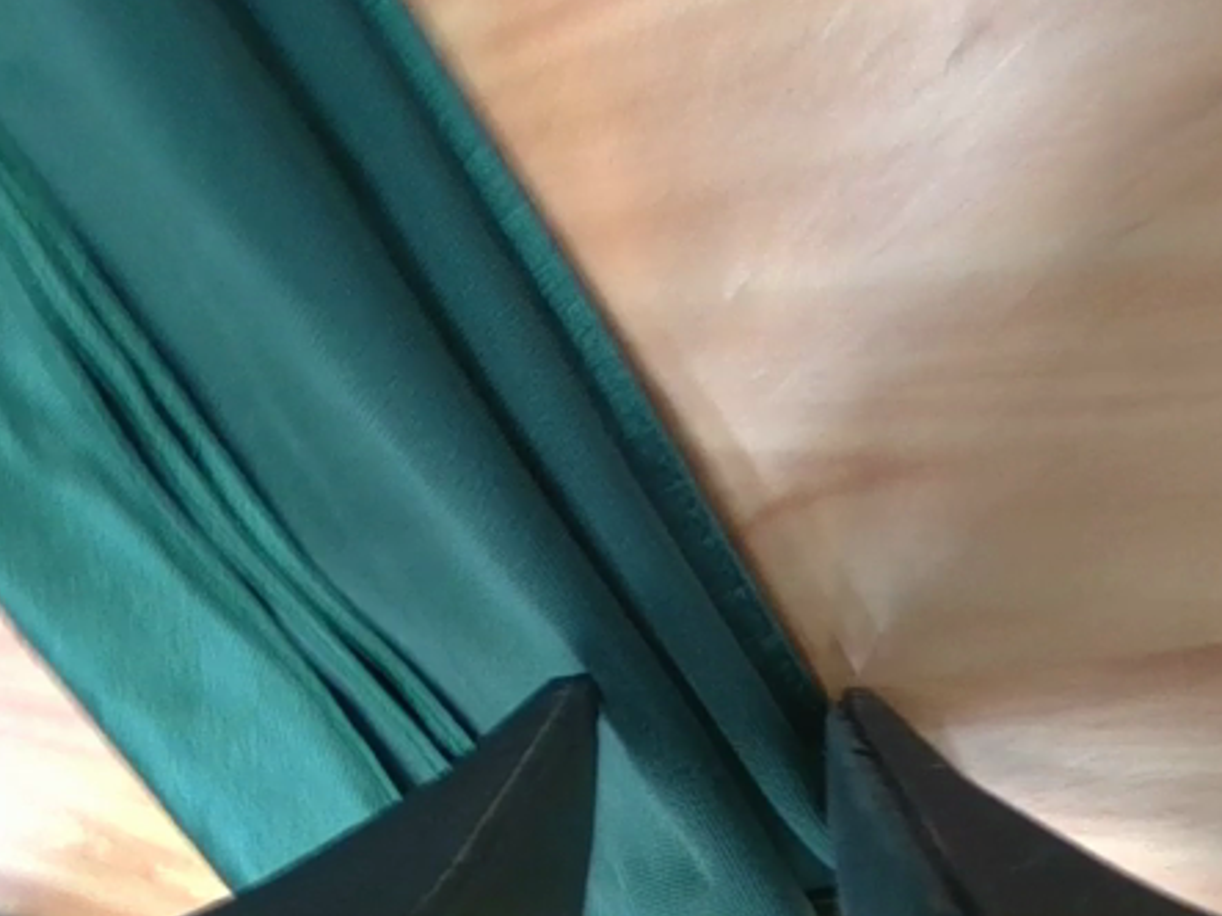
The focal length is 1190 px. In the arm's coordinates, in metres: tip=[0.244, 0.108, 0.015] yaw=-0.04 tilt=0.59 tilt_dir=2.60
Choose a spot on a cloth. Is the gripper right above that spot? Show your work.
Cloth: at (73, 158)
Spot straight below the gripper: (734, 689)
Gap right in the image ≈ -0.107 m
Gap up in the image ≈ 0.053 m
Image right, in the arm's axes = (cos(yaw), sin(yaw)) = (cos(-0.04), sin(-0.04)) = (0.999, -0.040)
Image up, in the arm's axes = (-sin(yaw), cos(yaw)) = (0.040, 0.999)
Move = gap right * image right + gap up * image up = -0.107 * (0.999, -0.040) + 0.053 * (0.040, 0.999) = (-0.105, 0.057) m
Target = tip + move = (0.244, 0.108) + (-0.105, 0.057) = (0.139, 0.165) m
Length of the move = sqrt((-0.105)^2 + 0.057^2) = 0.119 m
Lined up (within 0.02 m)? 0.119 >= 0.02, so no
